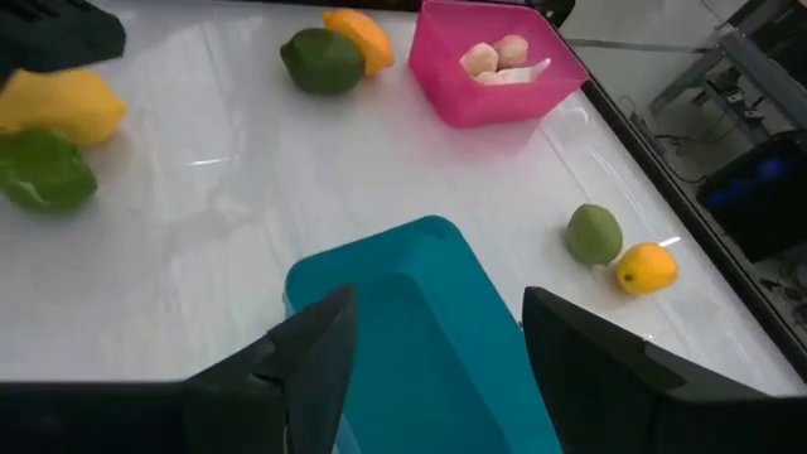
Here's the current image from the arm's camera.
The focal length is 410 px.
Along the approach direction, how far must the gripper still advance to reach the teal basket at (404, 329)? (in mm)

162 mm

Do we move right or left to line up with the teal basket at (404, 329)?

left

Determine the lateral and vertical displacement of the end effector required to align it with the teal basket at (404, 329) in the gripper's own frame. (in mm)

12 mm to the left / 121 mm down

